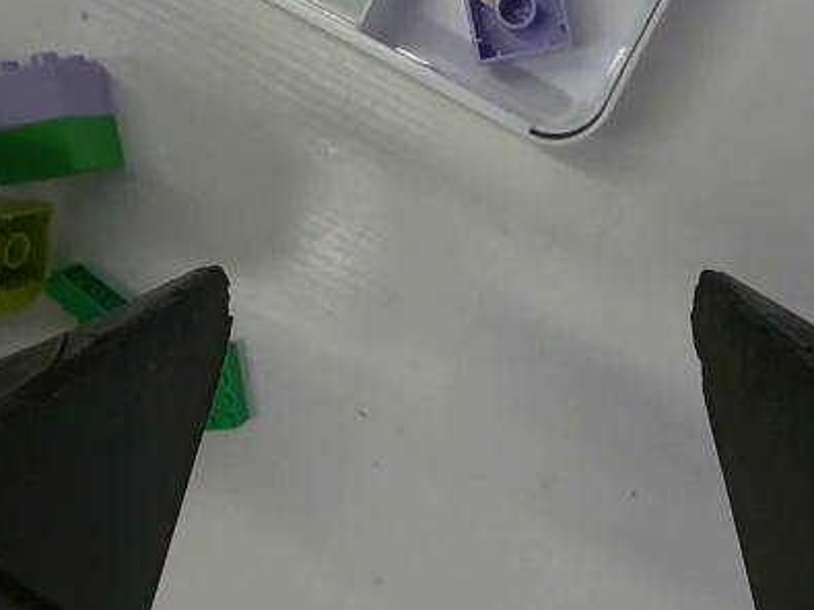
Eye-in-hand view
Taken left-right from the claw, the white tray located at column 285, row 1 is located 0.06 meters left.
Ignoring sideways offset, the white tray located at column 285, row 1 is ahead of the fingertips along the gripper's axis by 0.13 meters.
